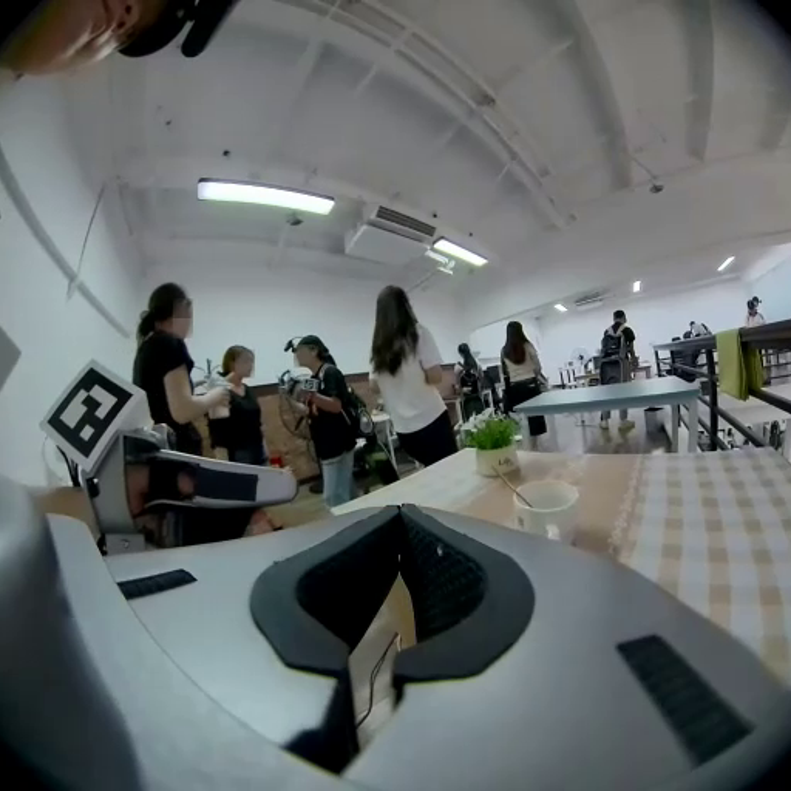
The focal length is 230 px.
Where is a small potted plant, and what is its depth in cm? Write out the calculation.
Location: (490, 433)
Endpoints: (465, 443), (515, 443)
Apparent size = 515 - 465 = 50 px
Real size: about 13.7 cm
Depth = focal length * real size / apparent size = 230 * 13.7 / 50 = 63.0 cm
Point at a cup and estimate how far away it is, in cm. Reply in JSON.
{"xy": [546, 522], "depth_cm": 25.3}
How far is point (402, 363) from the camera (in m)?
1.192
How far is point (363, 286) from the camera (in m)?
3.576
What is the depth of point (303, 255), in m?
2.767
